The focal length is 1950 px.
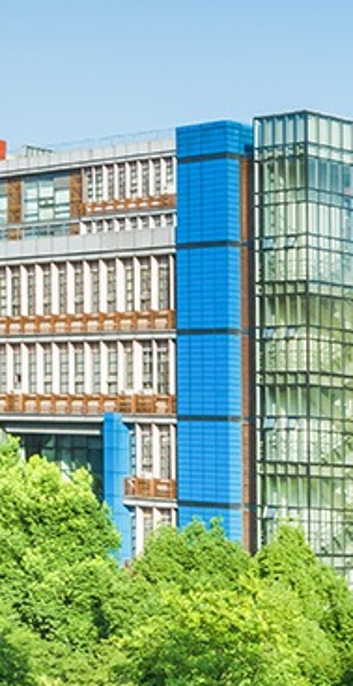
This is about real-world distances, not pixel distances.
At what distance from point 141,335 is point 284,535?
15.5 meters

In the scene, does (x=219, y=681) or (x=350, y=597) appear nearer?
(x=219, y=681)

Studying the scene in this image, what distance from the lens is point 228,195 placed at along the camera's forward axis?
246 feet

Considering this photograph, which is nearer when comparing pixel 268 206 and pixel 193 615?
pixel 193 615

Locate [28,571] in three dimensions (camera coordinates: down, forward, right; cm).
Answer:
(705, 6027, -457)

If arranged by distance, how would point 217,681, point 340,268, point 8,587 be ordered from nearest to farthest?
1. point 217,681
2. point 8,587
3. point 340,268

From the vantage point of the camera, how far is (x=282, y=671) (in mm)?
50871

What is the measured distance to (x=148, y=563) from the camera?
6419 cm

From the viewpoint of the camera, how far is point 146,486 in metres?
78.5

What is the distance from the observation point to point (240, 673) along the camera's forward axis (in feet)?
160

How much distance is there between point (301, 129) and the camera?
73675mm

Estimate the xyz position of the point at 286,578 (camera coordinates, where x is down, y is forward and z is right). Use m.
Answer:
(7.78, 64.02, 3.64)

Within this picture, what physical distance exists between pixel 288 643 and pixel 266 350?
824 inches

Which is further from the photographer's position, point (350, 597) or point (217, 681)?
point (350, 597)

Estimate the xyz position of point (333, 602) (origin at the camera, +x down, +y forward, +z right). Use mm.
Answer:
(8582, 63911, 5180)

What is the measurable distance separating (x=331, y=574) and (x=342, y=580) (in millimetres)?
1473

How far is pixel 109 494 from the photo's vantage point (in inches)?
3119

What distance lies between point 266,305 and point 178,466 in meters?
7.47

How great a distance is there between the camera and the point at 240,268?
247 ft

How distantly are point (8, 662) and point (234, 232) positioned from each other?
29197mm

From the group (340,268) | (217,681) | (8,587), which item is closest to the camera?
(217,681)

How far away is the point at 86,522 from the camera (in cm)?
6243

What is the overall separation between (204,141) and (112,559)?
64.3 feet
